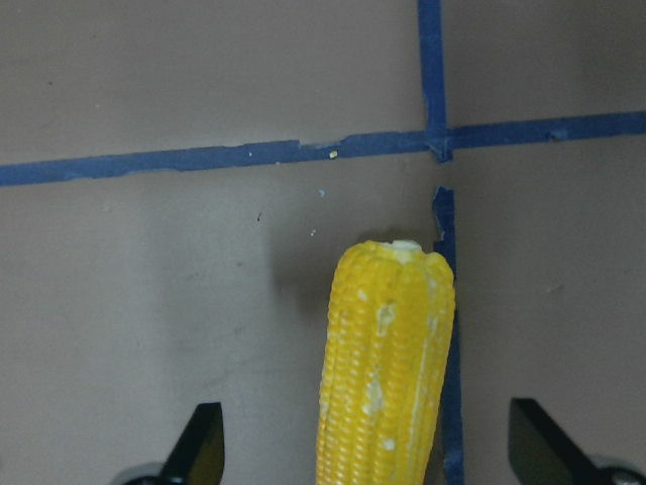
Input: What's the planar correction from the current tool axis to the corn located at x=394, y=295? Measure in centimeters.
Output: Right: 1.2cm, then up: 3.8cm.
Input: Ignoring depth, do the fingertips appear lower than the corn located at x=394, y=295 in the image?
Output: Yes.
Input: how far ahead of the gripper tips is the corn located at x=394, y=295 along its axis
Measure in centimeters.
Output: 1.1cm.
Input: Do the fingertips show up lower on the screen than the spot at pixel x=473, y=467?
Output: No.
